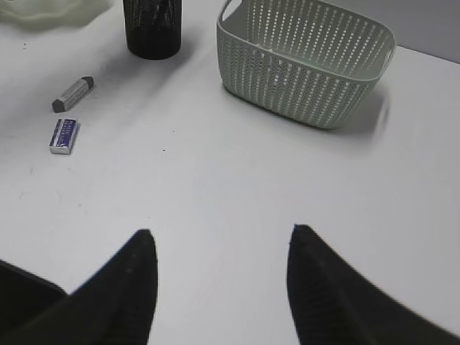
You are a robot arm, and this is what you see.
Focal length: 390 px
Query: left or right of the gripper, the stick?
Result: Should be left.
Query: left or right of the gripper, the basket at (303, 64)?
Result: Should be right.
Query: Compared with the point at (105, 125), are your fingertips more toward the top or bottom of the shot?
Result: The fingertips are closer to the bottom edge than the point at (105, 125).
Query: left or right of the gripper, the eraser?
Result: Should be left.
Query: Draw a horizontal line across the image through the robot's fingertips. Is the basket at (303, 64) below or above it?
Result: The basket at (303, 64) appears above the robot's fingertips in the image.
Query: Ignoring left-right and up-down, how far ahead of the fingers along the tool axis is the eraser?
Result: Something like 31.9 cm.
